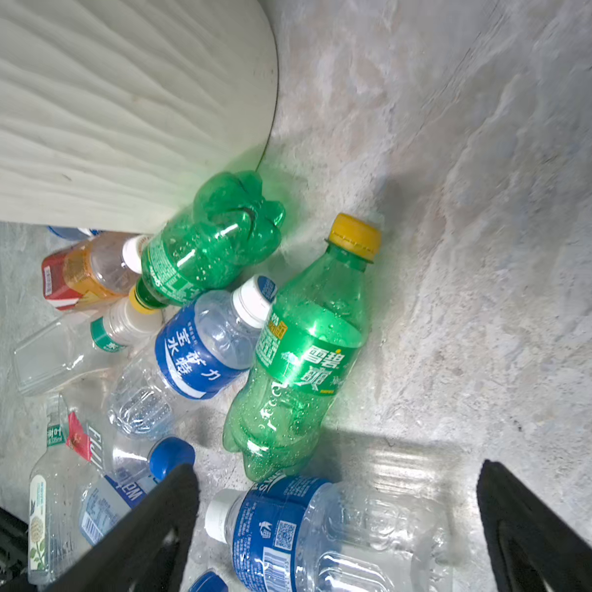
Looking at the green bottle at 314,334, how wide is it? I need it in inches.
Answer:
2.2 in
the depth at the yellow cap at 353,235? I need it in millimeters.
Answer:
186 mm
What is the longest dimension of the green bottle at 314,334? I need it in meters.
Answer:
0.160 m
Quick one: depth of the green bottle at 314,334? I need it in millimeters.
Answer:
181 mm
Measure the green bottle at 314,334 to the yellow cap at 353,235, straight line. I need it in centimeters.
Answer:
5.5 cm
